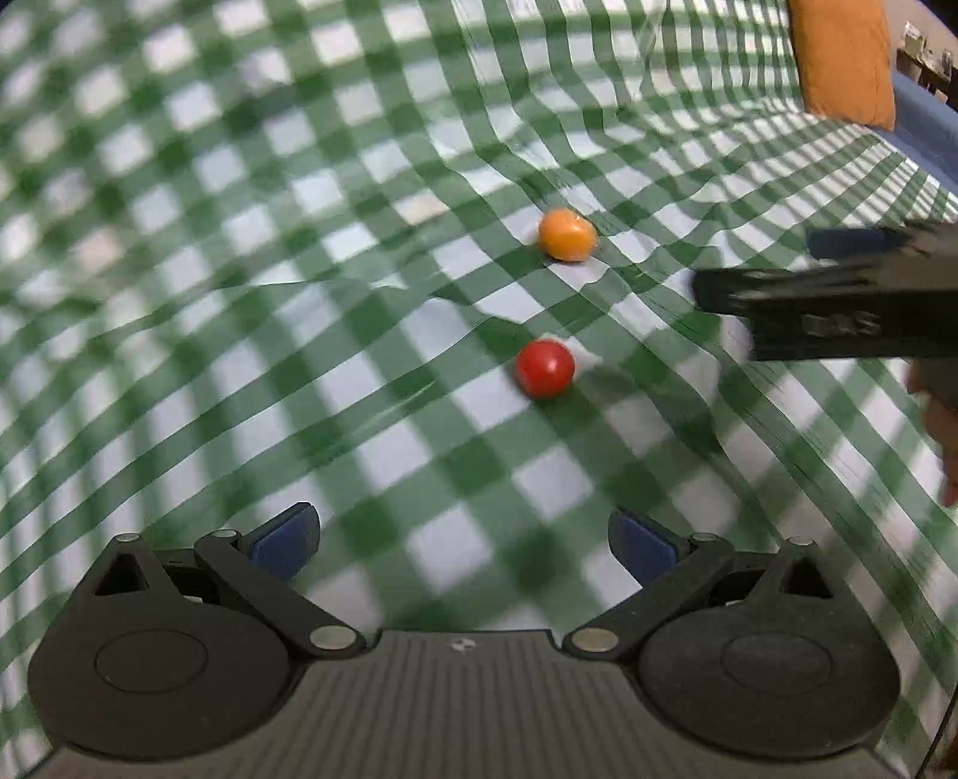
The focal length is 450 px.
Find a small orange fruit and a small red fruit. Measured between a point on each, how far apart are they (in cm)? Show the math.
Small orange fruit: at (568, 235), depth ≈ 27.3 cm
Small red fruit: at (545, 368), depth ≈ 22.0 cm
Gap in the image plane ≈ 9.6 cm
Depth gap = 27.3 - 22.0 = 5.3 cm
Distance = √(gap in the image plane² + depth gap²) = √(9.6² + 5.3²) = 11.0 cm
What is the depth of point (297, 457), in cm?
22.4
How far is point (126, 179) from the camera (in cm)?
22.4
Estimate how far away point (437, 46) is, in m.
0.279
